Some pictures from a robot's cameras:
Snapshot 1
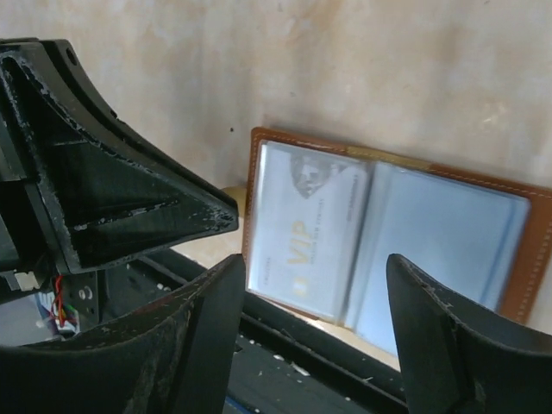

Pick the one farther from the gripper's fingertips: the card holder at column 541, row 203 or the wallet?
The card holder
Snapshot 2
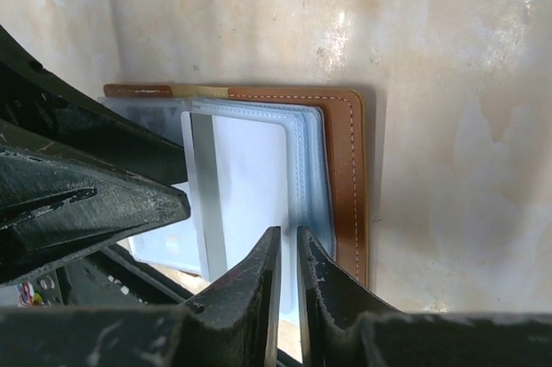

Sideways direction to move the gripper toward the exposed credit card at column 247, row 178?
Left
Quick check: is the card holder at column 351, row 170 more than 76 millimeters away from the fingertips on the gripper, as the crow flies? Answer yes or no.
No
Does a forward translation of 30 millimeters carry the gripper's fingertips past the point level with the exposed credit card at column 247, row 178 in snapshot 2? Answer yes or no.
Yes
